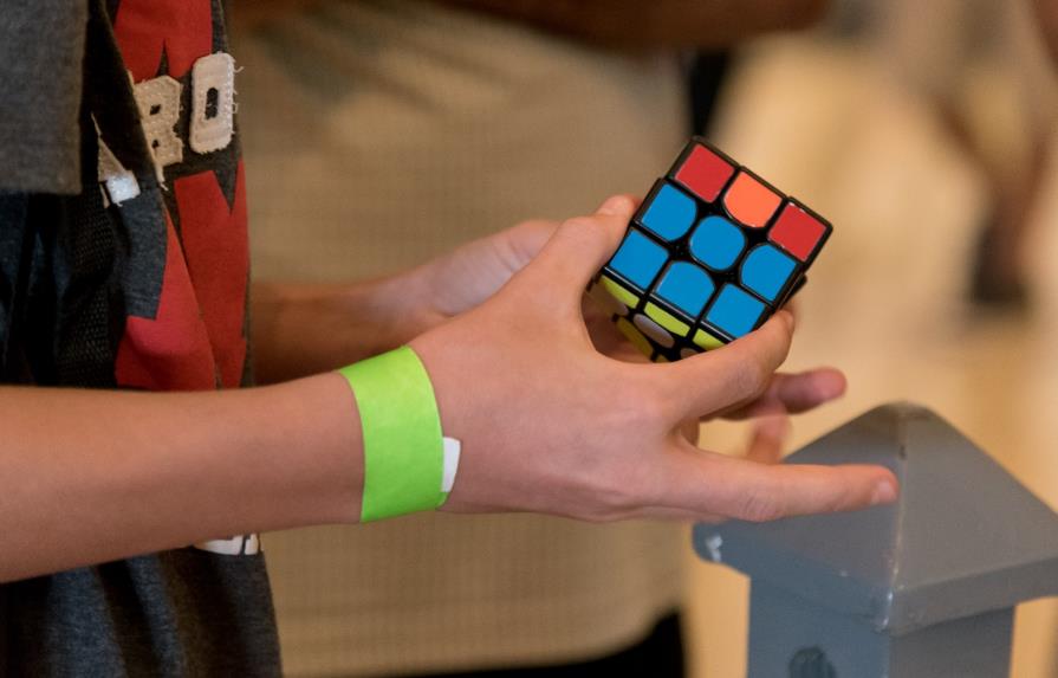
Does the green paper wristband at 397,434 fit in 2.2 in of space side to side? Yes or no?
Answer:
yes
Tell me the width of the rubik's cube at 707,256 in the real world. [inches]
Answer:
2.4 in
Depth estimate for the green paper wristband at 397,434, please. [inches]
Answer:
26.4 in
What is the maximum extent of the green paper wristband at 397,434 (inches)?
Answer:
2.0 in
